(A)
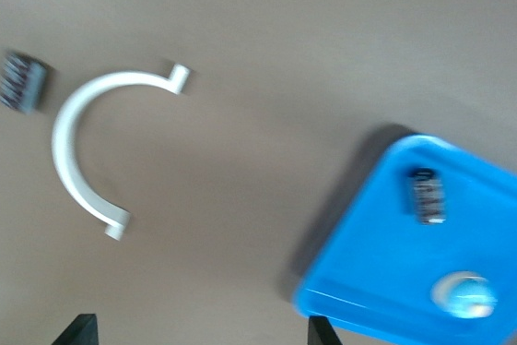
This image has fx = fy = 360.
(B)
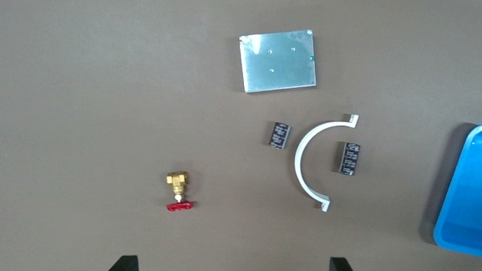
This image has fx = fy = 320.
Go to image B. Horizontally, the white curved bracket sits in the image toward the right.
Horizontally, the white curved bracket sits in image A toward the left.
